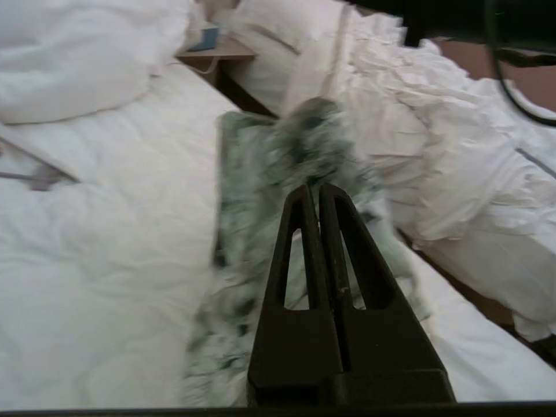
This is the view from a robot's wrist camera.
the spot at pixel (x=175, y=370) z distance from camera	47.4 cm.
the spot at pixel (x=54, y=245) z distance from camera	58.0 cm.
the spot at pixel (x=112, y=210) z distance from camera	66.3 cm.
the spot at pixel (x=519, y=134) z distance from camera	121.4 cm.
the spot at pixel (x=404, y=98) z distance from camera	125.2 cm.
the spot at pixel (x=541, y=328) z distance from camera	107.5 cm.
